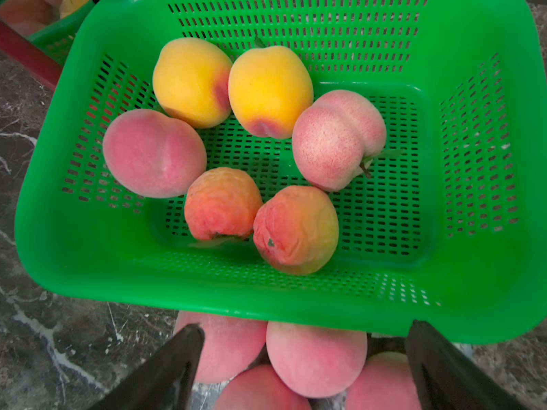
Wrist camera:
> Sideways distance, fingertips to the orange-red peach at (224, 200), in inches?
Around 2.7 inches to the left.
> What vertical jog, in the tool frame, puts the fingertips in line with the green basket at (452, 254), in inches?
Move the gripper 1.6 inches down.
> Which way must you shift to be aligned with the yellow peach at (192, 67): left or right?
The answer is left.
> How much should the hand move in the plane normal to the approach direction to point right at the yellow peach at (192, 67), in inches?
You'd move 4.2 inches to the left and 3.9 inches up.
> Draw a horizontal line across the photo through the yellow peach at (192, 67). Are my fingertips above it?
No.
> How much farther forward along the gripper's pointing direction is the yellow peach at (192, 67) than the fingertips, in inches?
7.0 inches forward.
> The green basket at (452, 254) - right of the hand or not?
Yes.
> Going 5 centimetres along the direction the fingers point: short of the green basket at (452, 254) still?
Yes.
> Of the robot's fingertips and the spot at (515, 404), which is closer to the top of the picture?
The robot's fingertips are closer to the top edge than the spot at (515, 404).
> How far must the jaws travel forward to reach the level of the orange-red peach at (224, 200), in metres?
Approx. 0.105 metres.
